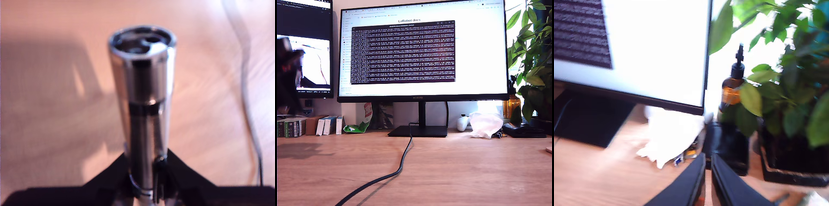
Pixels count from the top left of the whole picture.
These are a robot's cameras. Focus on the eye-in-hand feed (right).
Range to the crumpled white tissue at pixel column 671, row 135 in mm? A rough figure will do. Leave out the unit. -> 479
Relative to the camera, is the amber pump bottle at pixel column 732, row 89 nearer than the potted plant at pixel column 798, row 86? -> Nope
Could you tell me how far apart the amber pump bottle at pixel column 732, row 89 and the potted plant at pixel column 798, row 86 really are in mm? A rough figure will do. Leave out the unit. -> 173
Give the depth of the spot at column 806, row 175 relative to the camera. I need it in mm. A rough figure will do. Leave out the unit. -> 413
the depth at the spot at column 639, row 112 in mm? A rough figure will do. Leave out the unit. -> 587
Say the depth of the spot at column 668, row 32. I need it in mm. A rough figure will do. Leave out the unit. -> 354
closest to cam between the spot at column 599, row 52 and the spot at column 736, row 68? -> spot at column 599, row 52
